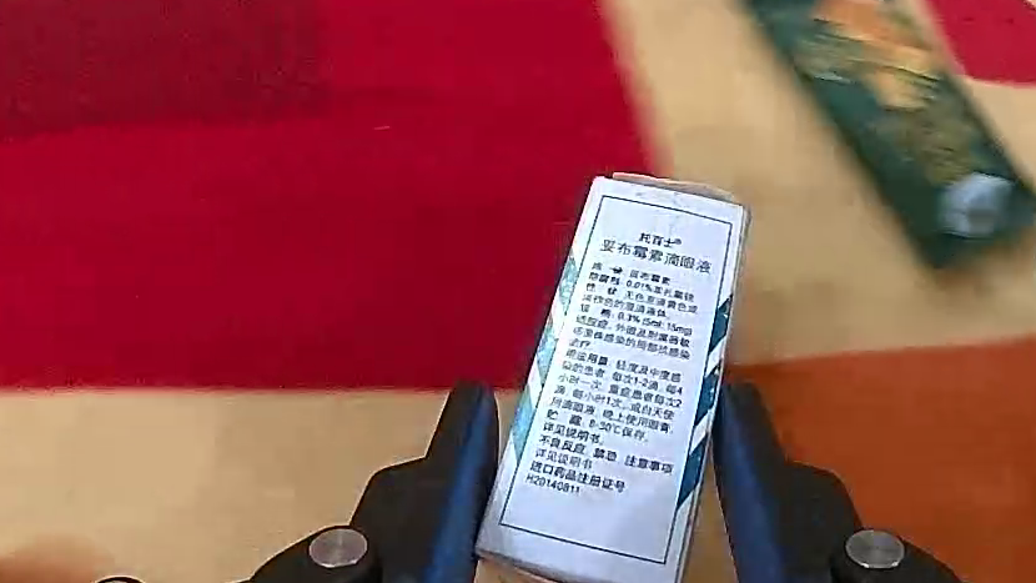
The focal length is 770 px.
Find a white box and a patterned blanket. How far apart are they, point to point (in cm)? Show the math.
White box: at (589, 513), depth ≈ 9.8 cm
Patterned blanket: at (131, 63), depth ≈ 16.3 cm
Gap across the image ≈ 14.0 cm
Depth gap = 16.3 - 9.8 = 6.5 cm
Total distance = √(gap across the image² + depth gap²) = √(14.0² + 6.5²) = 15.4 cm
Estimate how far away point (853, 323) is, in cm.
17.0
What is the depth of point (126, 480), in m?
0.123
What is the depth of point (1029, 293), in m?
0.184
